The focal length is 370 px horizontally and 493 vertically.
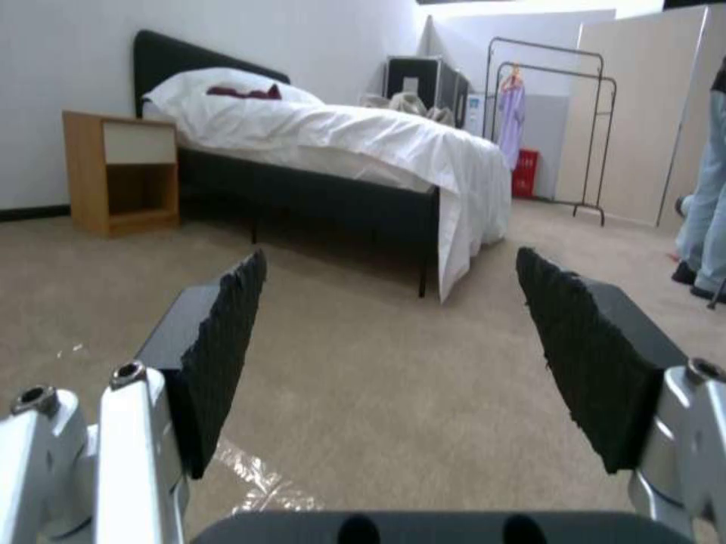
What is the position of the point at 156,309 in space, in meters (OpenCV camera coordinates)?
(-0.680, 0.097, 1.201)

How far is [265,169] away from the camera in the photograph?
1.850m

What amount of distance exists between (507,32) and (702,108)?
248.4 cm

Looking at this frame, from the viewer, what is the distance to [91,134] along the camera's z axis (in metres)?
1.699

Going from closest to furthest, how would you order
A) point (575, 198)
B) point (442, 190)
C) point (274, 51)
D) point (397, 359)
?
point (397, 359) → point (442, 190) → point (274, 51) → point (575, 198)

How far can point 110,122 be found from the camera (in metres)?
1.698

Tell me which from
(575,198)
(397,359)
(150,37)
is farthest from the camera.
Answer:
(575,198)

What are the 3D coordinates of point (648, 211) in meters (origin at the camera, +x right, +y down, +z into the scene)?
(3.712, -0.576, 4.766)

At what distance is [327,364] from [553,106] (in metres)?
5.497

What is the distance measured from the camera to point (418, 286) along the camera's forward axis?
1.658m

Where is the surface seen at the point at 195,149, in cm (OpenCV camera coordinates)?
(-93.8, -50.4, 204.6)

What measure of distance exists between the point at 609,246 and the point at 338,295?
2.662 m

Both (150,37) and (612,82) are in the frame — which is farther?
(612,82)

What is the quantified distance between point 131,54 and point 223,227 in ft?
3.213

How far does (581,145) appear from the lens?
502.3 cm

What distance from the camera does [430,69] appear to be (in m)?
4.971

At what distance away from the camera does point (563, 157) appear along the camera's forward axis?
17.342ft

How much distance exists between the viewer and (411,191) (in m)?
1.506

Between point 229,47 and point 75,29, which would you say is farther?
point 229,47

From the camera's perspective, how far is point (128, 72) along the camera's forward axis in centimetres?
222.9

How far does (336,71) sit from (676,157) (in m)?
4.288

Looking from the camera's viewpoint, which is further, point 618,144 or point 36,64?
point 618,144

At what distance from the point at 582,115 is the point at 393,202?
4676mm
